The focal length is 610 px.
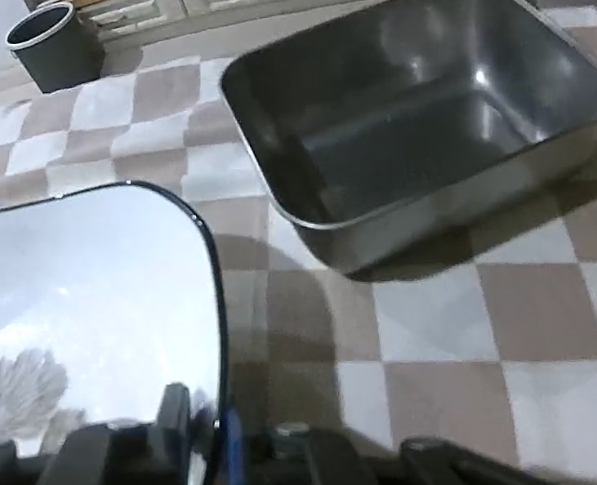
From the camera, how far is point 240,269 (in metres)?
0.23

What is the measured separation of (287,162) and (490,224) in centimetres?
8.4

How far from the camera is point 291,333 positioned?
209 millimetres

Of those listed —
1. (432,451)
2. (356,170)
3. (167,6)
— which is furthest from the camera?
(167,6)

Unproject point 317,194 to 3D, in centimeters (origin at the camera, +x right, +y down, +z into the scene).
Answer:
(0.8, -1.9, 24.7)

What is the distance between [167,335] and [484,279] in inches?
4.39

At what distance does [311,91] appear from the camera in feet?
0.85

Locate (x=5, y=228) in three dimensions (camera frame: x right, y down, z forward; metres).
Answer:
(-0.103, -0.006, 0.196)

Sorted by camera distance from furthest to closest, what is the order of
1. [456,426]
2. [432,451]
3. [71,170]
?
1. [71,170]
2. [456,426]
3. [432,451]

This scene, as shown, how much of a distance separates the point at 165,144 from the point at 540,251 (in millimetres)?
181

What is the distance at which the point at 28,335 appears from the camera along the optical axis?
0.19 metres

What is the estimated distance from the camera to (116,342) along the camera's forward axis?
17.9cm

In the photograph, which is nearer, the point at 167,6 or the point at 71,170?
the point at 71,170

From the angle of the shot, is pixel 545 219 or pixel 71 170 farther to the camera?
pixel 71 170

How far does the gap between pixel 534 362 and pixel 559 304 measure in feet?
0.08

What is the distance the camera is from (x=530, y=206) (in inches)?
8.77

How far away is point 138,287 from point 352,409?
0.253 feet

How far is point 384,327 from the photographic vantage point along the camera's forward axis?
0.20 m

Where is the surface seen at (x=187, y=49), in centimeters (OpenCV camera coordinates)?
(-34.2, -62.1, 184.8)

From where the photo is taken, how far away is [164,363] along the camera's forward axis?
0.17 m

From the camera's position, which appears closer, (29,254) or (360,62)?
(29,254)

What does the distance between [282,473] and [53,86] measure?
6.491 feet

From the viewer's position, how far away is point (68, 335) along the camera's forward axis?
0.19 meters
